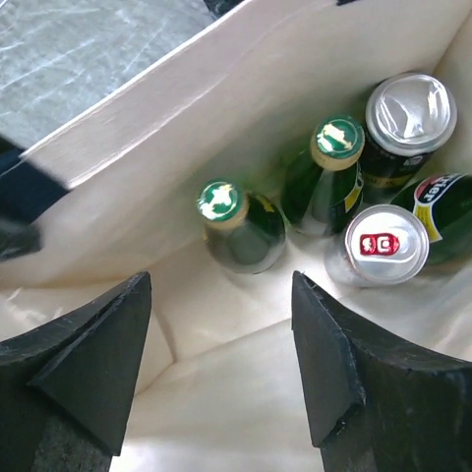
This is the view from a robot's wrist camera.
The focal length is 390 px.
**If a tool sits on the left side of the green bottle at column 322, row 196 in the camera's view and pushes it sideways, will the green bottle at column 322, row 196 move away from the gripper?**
yes

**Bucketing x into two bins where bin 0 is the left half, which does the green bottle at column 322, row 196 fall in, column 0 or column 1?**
column 1

